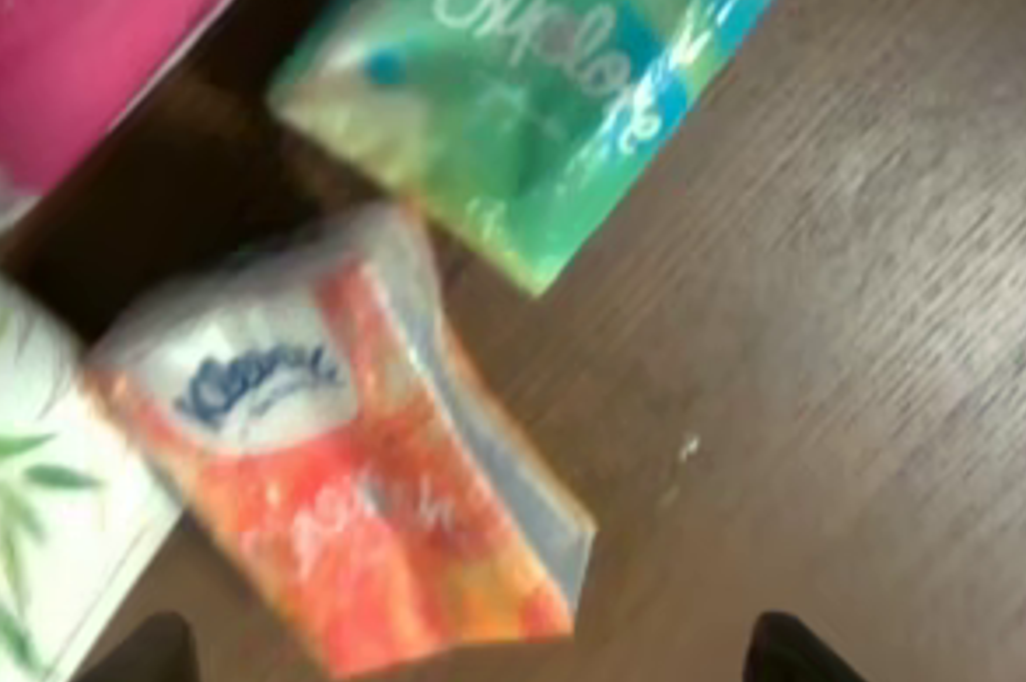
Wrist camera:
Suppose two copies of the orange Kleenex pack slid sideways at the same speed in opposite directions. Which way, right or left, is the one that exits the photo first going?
Left
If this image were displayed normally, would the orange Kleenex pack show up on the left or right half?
Left
